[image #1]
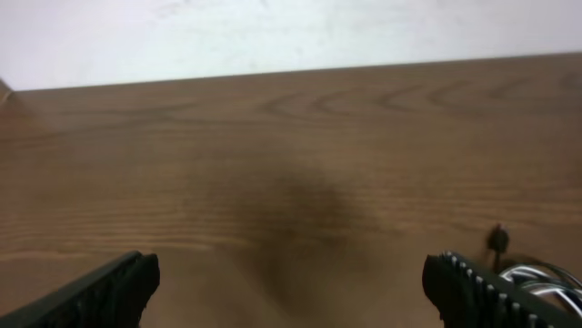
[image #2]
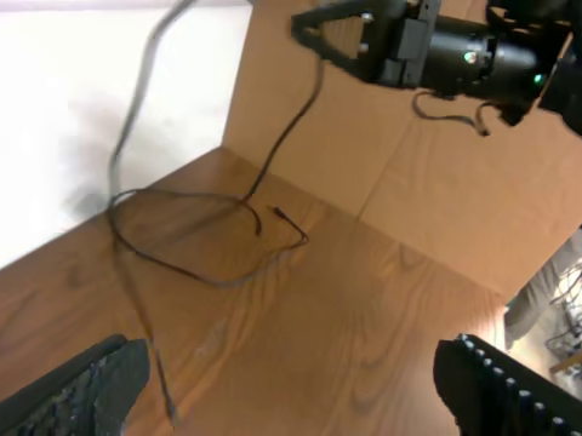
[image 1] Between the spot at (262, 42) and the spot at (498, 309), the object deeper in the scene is the spot at (262, 42).
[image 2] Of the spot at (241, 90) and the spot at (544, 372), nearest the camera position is the spot at (241, 90).
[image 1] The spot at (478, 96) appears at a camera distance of 20.2 in.
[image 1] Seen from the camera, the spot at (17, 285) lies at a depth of 14.0 in.
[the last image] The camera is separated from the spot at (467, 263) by 36.7 in.
